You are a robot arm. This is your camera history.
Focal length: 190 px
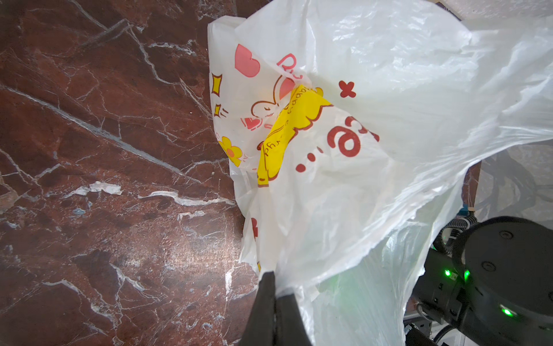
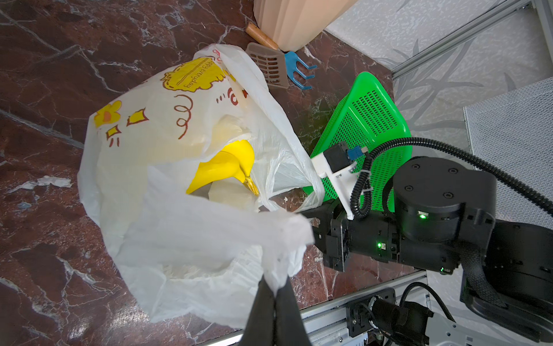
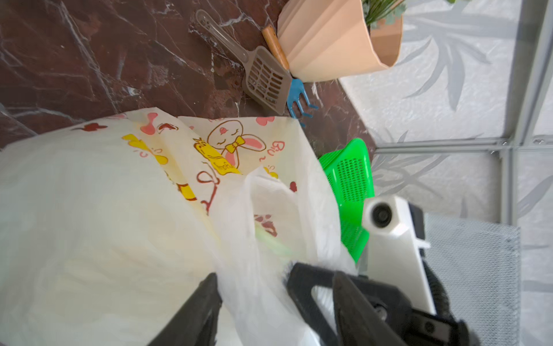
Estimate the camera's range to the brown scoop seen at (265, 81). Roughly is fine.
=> 39 cm
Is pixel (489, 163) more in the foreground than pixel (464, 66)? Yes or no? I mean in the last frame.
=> no
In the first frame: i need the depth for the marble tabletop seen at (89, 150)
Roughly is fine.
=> 23 cm
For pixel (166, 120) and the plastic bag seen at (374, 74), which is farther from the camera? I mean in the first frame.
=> pixel (166, 120)
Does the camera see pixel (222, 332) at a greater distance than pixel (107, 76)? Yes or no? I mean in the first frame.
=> yes
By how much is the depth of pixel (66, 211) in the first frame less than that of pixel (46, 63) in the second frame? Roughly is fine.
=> 4 cm
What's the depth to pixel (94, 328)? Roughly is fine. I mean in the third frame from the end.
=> 25 cm
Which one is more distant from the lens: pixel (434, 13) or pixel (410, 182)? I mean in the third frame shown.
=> pixel (410, 182)
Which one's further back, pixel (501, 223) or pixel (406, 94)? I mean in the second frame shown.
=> pixel (406, 94)
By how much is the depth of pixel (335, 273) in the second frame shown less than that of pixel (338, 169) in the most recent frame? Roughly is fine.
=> 8 cm
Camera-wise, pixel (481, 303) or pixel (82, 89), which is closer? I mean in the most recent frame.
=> pixel (82, 89)
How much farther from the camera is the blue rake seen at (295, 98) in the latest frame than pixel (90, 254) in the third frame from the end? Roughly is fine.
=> 20 cm
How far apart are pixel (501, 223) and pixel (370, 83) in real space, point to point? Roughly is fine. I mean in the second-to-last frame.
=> 43 cm
